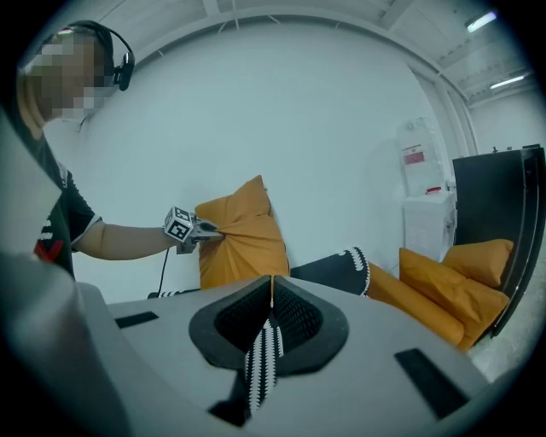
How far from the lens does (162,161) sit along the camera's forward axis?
0.621 metres

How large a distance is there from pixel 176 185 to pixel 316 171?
2.626 ft

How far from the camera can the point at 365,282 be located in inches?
22.85

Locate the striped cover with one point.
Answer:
(263, 359)

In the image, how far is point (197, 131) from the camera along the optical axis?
609 mm

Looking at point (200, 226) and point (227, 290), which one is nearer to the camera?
point (227, 290)

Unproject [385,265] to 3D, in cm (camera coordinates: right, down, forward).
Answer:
(81.5, 37.6, 73.0)

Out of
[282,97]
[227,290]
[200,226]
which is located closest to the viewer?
[227,290]

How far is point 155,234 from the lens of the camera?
30.9 cm

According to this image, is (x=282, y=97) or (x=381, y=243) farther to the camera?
(x=381, y=243)

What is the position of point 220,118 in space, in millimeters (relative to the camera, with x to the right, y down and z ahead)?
(-300, -546, 604)

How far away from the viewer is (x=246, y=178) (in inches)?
25.46

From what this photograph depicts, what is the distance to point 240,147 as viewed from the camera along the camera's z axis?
0.627 meters

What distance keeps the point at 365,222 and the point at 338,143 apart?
0.492 metres

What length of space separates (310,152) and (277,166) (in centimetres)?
19.7

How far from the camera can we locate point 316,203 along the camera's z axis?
26.38 inches

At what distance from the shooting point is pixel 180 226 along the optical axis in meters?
0.331

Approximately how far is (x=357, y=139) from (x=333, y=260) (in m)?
0.729
